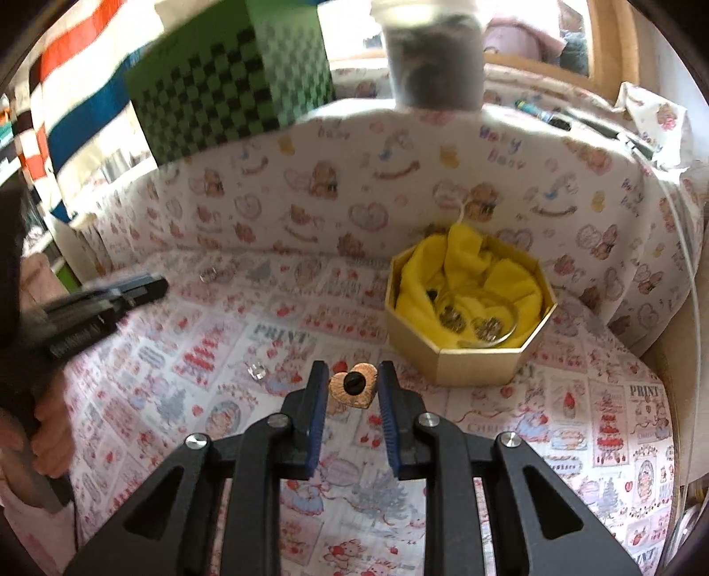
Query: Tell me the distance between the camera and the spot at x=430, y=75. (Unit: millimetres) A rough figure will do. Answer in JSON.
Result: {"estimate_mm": 141}
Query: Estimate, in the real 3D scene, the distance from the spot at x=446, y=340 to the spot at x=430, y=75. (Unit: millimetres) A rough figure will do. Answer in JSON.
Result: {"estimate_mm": 188}
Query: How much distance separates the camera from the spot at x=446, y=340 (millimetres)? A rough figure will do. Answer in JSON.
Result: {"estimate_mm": 162}
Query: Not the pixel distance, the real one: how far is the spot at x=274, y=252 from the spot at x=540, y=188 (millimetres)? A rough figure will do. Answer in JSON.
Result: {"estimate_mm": 270}
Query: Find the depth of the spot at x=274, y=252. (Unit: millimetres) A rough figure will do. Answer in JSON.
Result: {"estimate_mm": 296}
